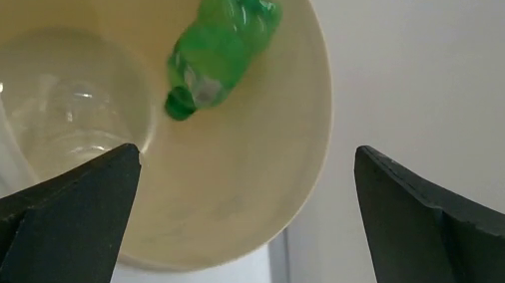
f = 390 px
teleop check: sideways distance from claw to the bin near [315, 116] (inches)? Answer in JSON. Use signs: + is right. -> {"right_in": 2.0}
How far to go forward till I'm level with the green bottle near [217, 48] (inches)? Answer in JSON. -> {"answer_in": 6.2}
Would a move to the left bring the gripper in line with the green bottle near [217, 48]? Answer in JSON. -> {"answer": true}
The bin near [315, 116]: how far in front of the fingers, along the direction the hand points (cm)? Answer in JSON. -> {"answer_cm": 11.6}
